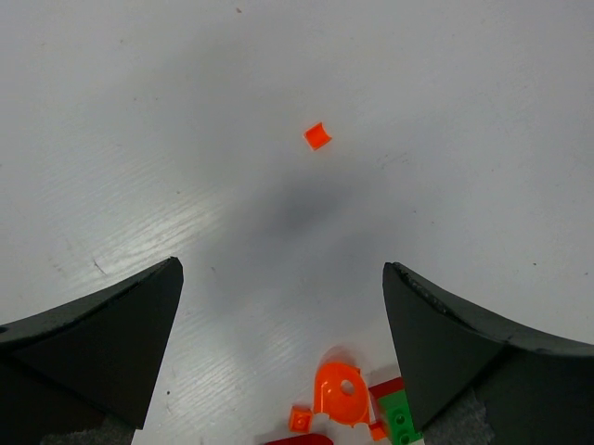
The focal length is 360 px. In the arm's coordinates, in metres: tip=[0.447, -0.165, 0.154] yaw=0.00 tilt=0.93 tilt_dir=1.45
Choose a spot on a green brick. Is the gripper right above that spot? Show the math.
Green brick: pixel (401, 427)
Where the gripper would land: (260, 253)
Offset right in the picture: about 0.105 m
Offset up in the picture: about -0.130 m
Picture right, in the arm's axes = (cos(yaw), sin(yaw)) = (cos(0.00), sin(0.00)) = (1.000, 0.000)
Picture up, in the arm's axes = (-sin(yaw), cos(yaw)) = (0.000, 1.000)
Move = offset right * picture right + offset up * picture up = 0.105 * (1.000, 0.000) + (-0.130) * (0.000, 1.000) = (0.105, -0.130) m
Goal = tip + move = (0.447, -0.165) + (0.105, -0.130) = (0.552, -0.295) m
Distance to move = sqrt(0.105^2 + (-0.130)^2) = 0.167 m
Lined up (within 0.02 m)? 0.167 >= 0.02, so no
